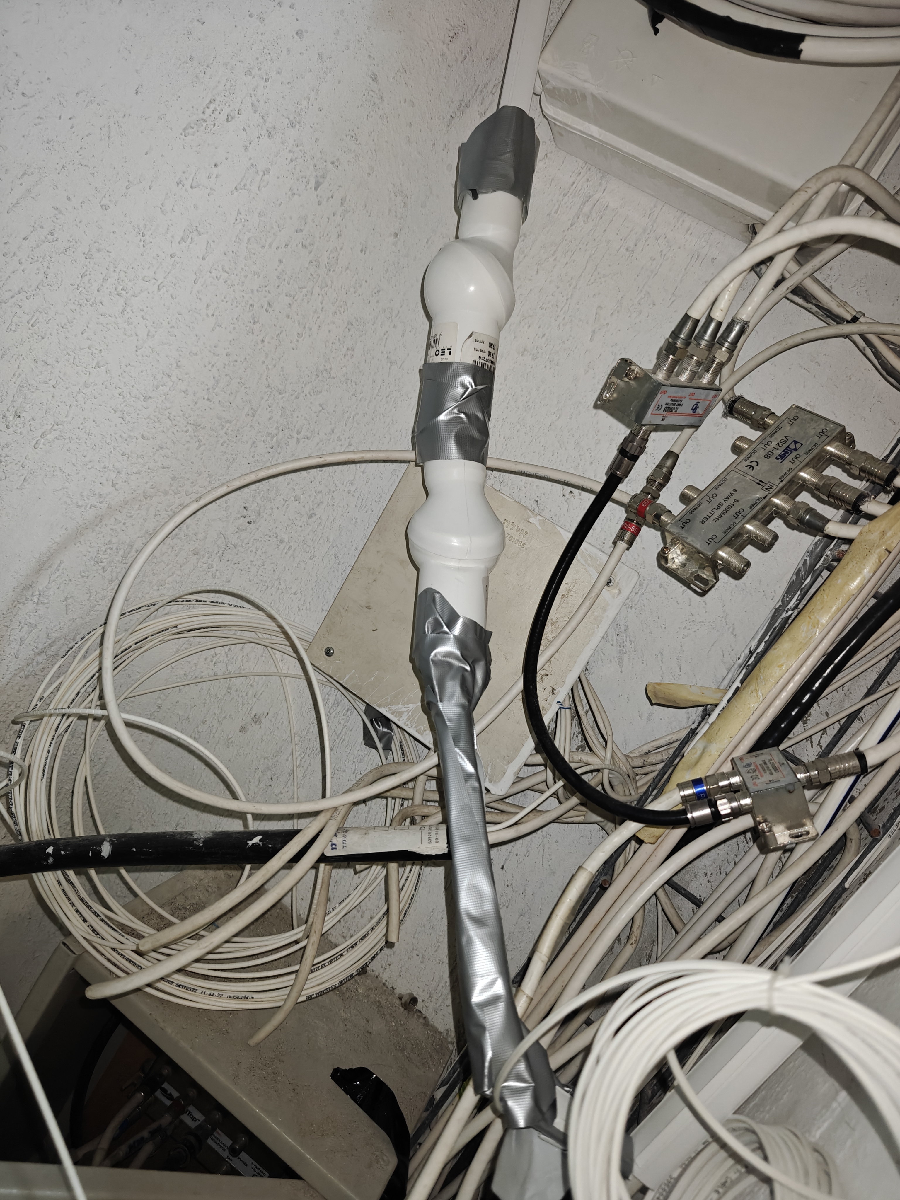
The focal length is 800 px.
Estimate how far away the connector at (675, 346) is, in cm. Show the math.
Edge pixels: (694, 317), (656, 377)
Physical size ≈ 3.7 cm
Size in pixels = √((694 - 656)² + (377 - 317)²) = 71 px
Distance = focal length × physical size / size in pixels = 800 × 3.7 / 71 = 41.7 cm
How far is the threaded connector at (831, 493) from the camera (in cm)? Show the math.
Edge pixels: (796, 473), (860, 506)
Physical size ≈ 4.1 cm
Size in pixels = √((860 - 796)² + (506 - 473)²) = 72 px
Distance = focal length × physical size / size in pixels = 800 × 4.1 / 72 = 45.6 cm
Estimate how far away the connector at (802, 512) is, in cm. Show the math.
Edge pixels: (769, 501), (824, 527)
Physical size ≈ 3.5 cm
Size in pixels = √((824 - 769)² + (527 - 501)²) = 61 px
Distance = focal length × physical size / size in pixels = 800 × 3.5 / 61 = 45.9 cm
